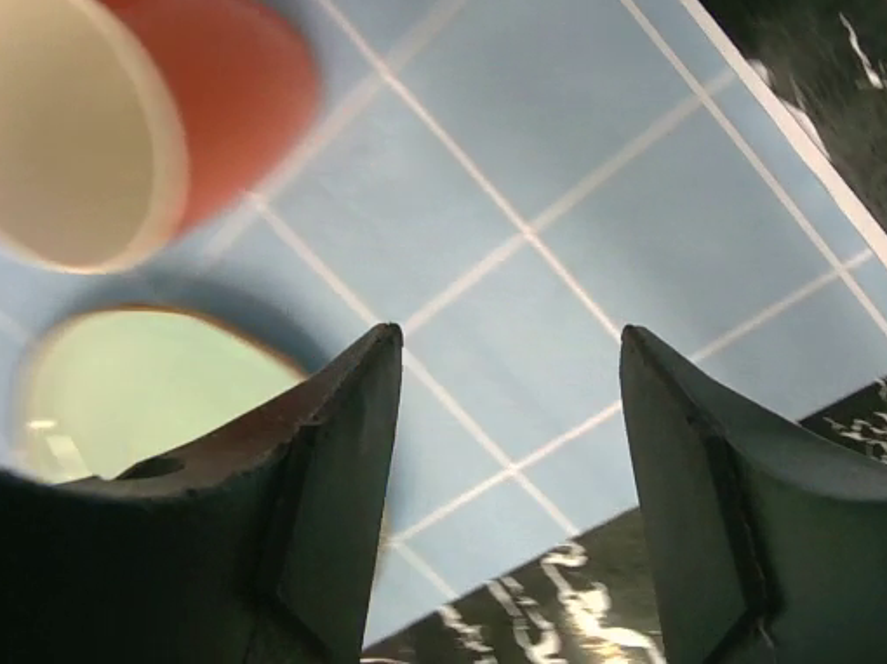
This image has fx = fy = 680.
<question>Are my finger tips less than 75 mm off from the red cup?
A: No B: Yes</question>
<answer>A</answer>
